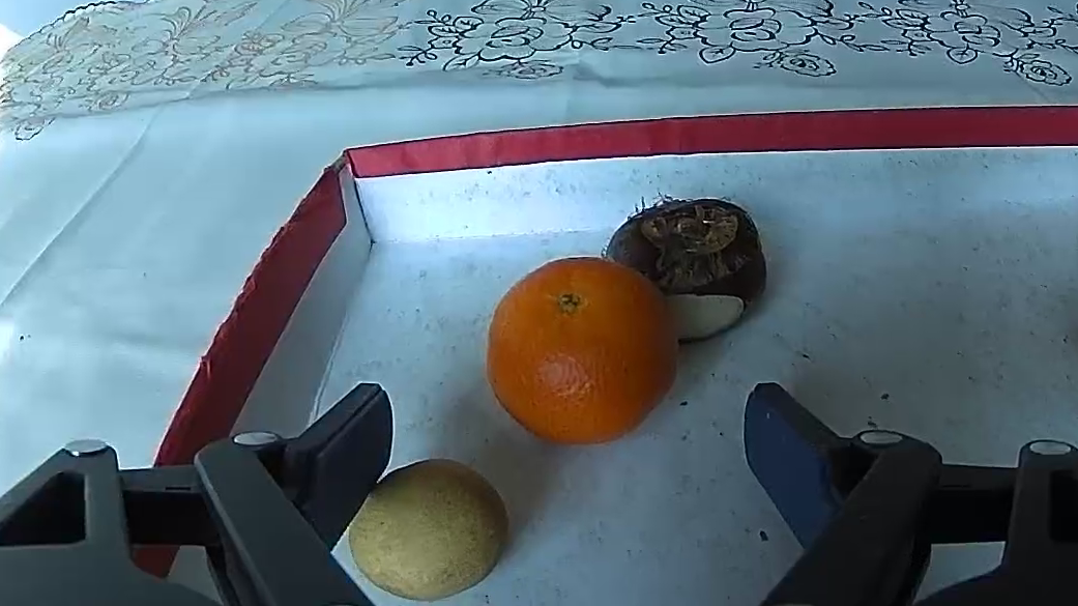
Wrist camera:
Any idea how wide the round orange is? about 42 mm
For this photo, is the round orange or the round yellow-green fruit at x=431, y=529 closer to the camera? the round yellow-green fruit
